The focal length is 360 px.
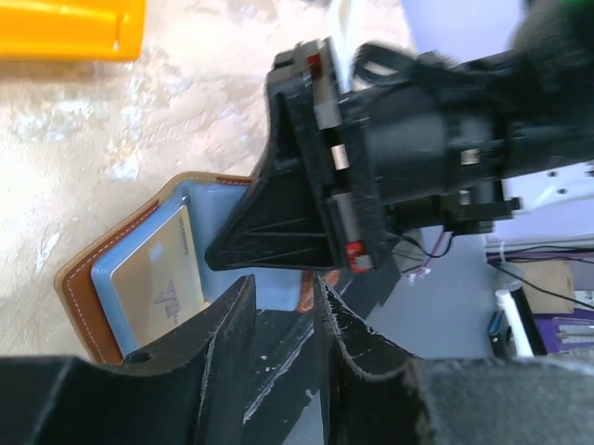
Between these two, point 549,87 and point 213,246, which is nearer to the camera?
point 549,87

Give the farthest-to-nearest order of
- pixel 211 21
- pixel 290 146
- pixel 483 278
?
pixel 483 278 > pixel 211 21 > pixel 290 146

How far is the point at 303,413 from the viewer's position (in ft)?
1.071

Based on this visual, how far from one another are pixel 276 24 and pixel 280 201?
0.904 ft

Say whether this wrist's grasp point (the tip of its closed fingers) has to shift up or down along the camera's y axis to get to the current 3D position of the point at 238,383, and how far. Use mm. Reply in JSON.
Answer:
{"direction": "down", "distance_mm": 23}

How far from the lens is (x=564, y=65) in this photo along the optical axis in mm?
106

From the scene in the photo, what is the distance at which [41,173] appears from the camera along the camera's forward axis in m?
0.210

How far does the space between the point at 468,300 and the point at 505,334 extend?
0.145 meters

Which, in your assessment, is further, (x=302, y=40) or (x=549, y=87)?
(x=302, y=40)

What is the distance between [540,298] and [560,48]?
795 millimetres

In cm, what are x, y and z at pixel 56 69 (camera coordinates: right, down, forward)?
(-15.3, -9.6, 22.1)

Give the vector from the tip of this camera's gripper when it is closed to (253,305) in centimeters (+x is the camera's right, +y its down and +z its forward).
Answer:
(-1.1, 0.7, -0.6)

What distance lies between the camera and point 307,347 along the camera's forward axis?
1.118 feet

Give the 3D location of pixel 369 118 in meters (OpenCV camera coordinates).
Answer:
(0.028, -0.045, 0.150)

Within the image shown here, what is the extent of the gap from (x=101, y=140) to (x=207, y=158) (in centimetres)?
7.9

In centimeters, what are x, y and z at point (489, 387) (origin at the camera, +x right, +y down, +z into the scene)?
(1.6, 1.4, 3.1)

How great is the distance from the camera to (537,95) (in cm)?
12.6

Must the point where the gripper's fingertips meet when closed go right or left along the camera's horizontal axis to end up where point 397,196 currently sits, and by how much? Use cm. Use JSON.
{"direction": "right", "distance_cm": 5.1}

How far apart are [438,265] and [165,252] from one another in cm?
48.1

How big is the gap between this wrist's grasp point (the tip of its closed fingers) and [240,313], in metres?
0.040

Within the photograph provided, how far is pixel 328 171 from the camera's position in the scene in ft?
0.508

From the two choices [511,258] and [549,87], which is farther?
[511,258]

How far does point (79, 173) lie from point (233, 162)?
4.74 inches

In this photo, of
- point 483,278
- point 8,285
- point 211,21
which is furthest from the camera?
point 483,278

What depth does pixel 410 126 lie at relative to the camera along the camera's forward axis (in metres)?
0.148

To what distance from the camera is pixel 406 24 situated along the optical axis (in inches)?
23.84

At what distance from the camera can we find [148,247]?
162 millimetres
